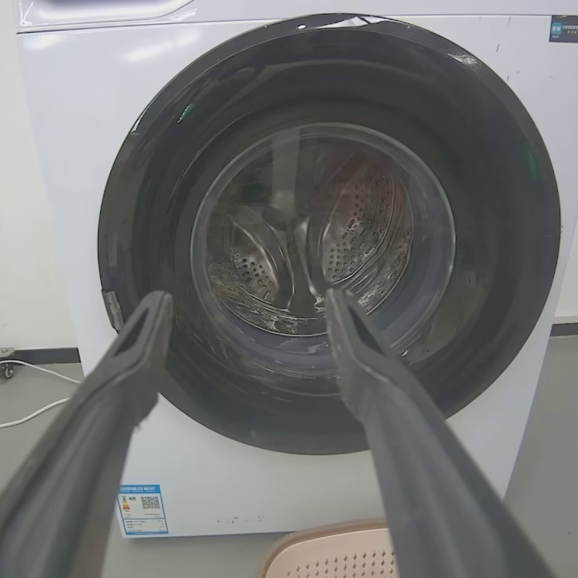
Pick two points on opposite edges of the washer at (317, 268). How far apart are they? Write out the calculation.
True span ≈ 55.3 cm
Opposite edges: (63, 268), (563, 268)
Span in pixels = 563 − 63 = 500 px
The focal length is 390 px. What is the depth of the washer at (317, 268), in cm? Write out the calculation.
Depth = focal length × true span ÷ span in pixels = 390 × 55.3 ÷ 500 = 43.1 cm
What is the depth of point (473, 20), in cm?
39.1
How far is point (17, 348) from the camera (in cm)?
114.8
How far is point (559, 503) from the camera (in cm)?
66.4
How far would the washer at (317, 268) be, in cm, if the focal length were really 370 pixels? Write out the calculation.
Depth = focal length × true span ÷ span in pixels = 370 × 55.3 ÷ 500 = 40.9 cm
